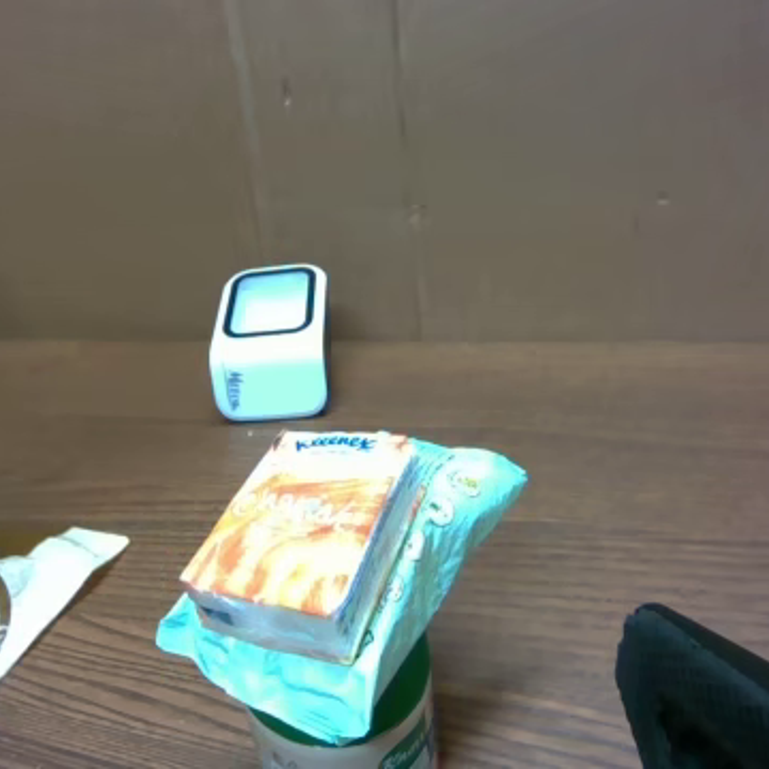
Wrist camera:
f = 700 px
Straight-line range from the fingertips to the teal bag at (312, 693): 0.11 meters.
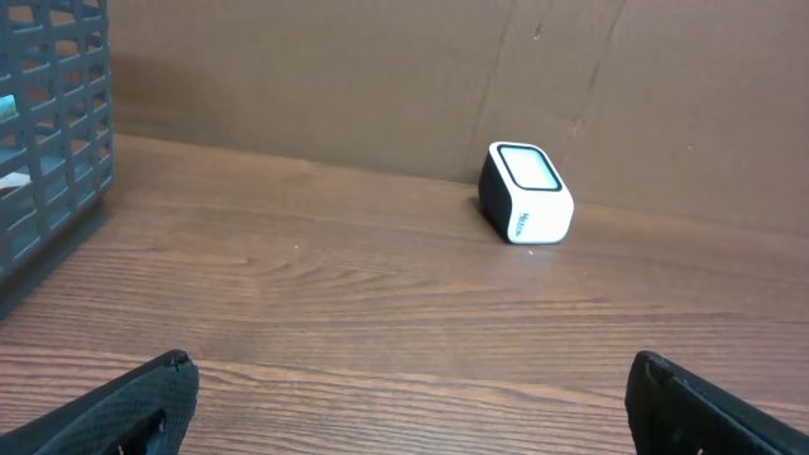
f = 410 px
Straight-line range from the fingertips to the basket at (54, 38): 0.33 meters.
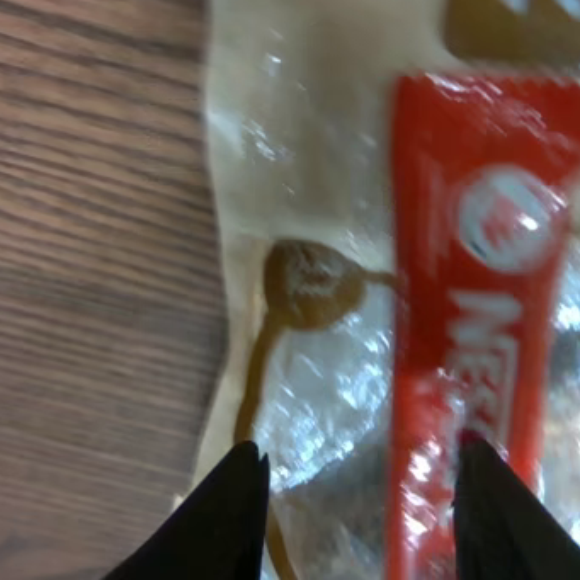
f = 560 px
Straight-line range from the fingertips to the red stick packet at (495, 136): 0.06 meters.
